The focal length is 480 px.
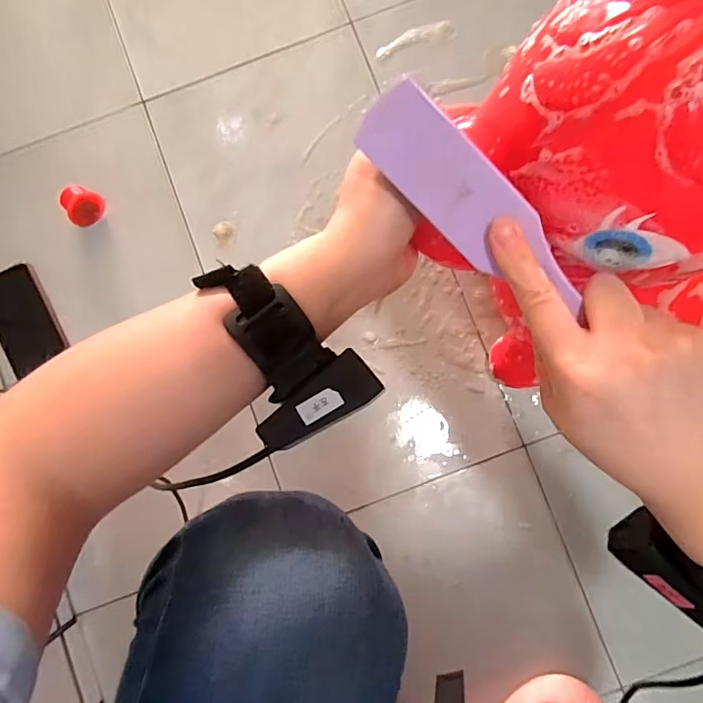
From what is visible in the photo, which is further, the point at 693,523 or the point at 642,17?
the point at 693,523

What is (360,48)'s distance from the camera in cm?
62.9

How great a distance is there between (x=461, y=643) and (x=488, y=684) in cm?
5.6

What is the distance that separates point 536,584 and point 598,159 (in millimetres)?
533

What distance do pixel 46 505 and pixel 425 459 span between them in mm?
455

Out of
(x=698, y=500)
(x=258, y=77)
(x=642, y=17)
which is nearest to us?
(x=642, y=17)

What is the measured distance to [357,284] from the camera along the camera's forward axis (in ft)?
0.85

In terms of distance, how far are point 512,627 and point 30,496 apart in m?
0.57

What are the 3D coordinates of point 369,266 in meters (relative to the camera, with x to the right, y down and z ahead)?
(0.010, -0.046, 0.259)

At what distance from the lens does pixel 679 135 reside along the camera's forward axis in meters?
0.18

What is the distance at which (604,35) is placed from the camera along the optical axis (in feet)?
0.61

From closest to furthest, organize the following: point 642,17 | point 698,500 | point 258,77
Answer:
point 642,17
point 698,500
point 258,77

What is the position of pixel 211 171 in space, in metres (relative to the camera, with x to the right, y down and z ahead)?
(-0.182, -0.233, 0.616)

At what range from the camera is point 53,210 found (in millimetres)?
622

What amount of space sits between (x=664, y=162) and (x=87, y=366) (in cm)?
26.1

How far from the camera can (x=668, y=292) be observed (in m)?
0.33

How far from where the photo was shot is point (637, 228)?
21.0 centimetres

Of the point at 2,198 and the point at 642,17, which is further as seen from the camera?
the point at 2,198

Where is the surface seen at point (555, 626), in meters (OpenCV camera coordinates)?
(0.243, 0.327, 0.570)

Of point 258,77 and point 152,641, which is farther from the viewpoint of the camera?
point 258,77

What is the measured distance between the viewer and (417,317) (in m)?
0.60

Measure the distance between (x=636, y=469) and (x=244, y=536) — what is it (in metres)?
0.19

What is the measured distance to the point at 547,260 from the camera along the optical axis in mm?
234
